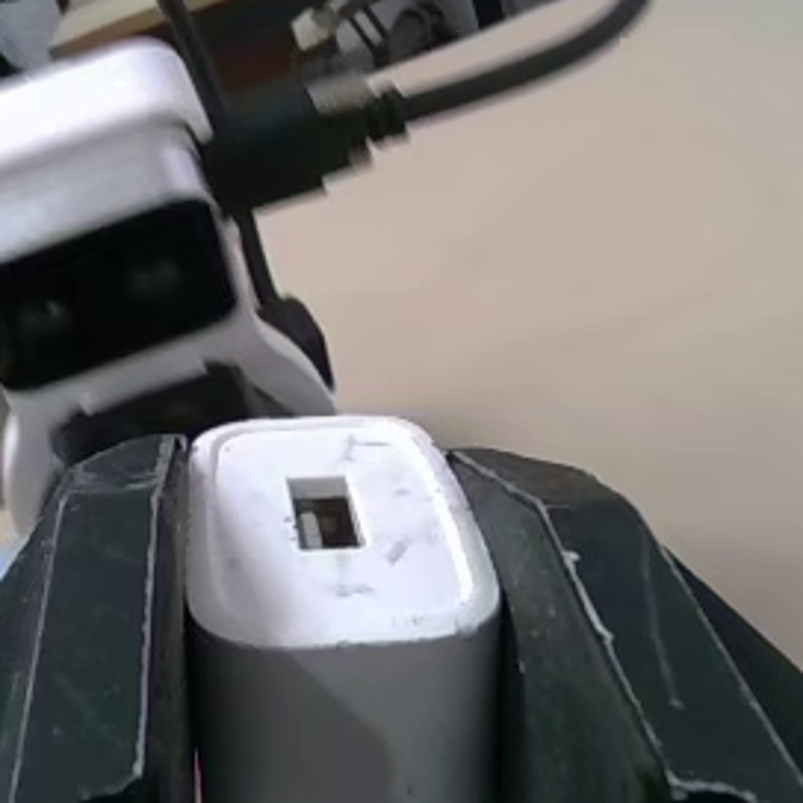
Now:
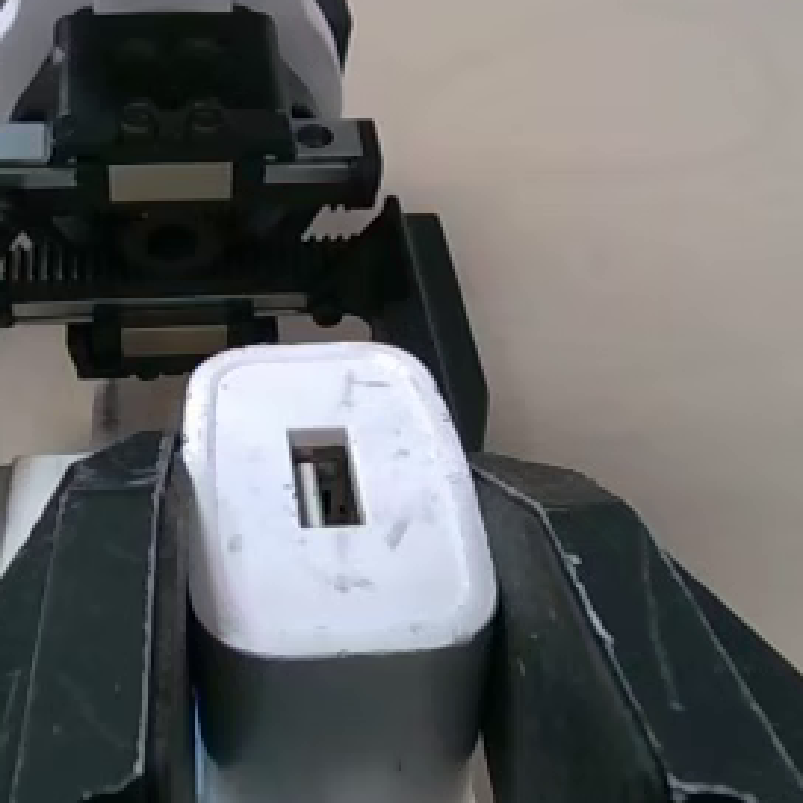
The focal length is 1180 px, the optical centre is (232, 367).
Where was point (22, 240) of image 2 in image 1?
hidden
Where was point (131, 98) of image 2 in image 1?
hidden
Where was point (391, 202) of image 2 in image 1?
hidden
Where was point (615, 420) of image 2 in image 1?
hidden
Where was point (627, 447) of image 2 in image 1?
hidden
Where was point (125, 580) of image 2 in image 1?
on the gripper
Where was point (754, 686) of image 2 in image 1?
on the gripper
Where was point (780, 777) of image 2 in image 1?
on the gripper
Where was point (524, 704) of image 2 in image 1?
on the gripper
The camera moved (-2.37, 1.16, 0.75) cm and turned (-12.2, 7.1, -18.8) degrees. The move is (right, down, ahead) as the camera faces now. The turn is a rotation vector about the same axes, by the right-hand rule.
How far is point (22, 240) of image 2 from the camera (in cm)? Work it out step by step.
Match in image 1: hidden, so can't triangulate
Estimated depth ≈ 18.6 cm
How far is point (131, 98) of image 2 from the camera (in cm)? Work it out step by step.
Match in image 1: hidden, so can't triangulate
Estimated depth ≈ 17.4 cm
